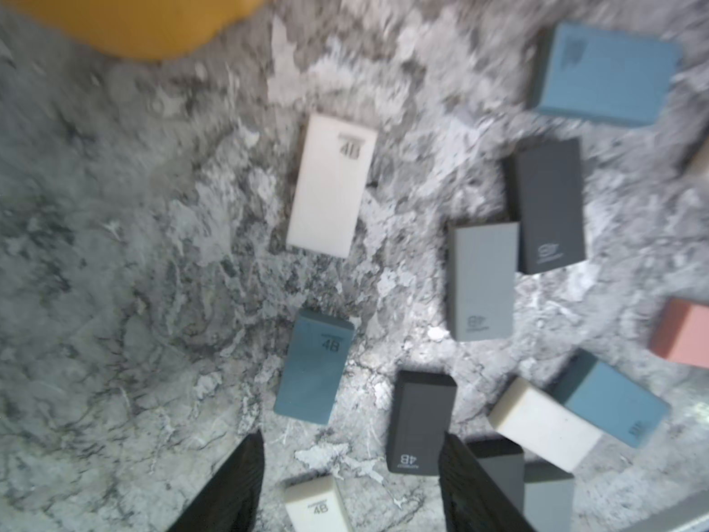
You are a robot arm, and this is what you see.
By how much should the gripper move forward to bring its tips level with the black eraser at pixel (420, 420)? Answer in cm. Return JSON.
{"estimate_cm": 2.9}
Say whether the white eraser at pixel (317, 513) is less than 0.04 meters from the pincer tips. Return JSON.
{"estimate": false}
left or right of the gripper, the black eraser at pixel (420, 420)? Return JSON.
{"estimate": "right"}
